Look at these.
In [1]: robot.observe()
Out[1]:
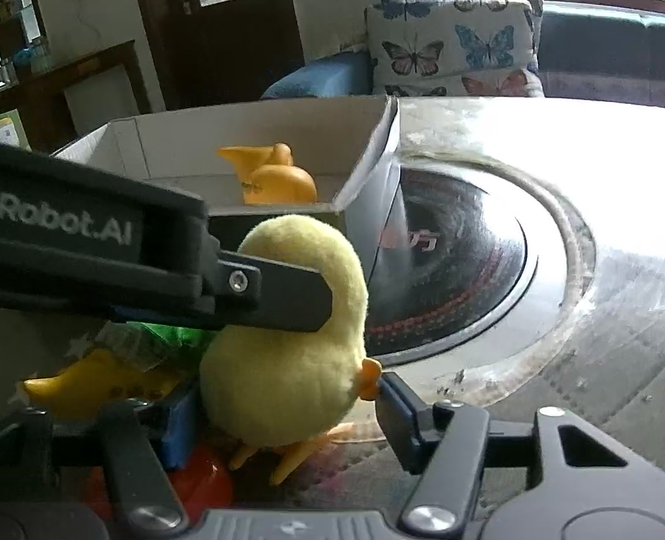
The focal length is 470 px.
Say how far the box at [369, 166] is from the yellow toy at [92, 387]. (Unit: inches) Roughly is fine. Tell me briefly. approx 7 in
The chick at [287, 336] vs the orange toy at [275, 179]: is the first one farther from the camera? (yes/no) No.
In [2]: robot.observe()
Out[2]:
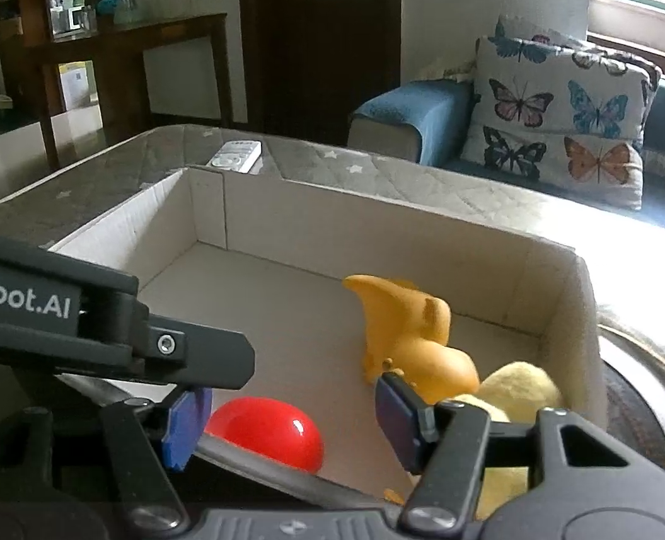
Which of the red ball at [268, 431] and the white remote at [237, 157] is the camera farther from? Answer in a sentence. That's the white remote.
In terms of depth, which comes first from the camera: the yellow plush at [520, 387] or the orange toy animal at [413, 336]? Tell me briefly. Should be the yellow plush.
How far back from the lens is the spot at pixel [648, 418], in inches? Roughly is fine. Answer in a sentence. It's roughly 9 in from the lens.
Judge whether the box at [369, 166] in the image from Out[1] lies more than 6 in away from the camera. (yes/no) Yes.
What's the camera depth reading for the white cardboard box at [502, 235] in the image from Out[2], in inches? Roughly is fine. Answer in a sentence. The depth is 10 in.
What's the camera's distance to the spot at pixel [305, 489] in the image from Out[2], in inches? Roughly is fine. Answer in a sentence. I'd estimate 5 in.
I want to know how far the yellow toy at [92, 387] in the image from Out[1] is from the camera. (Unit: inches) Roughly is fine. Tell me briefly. Roughly 7 in.
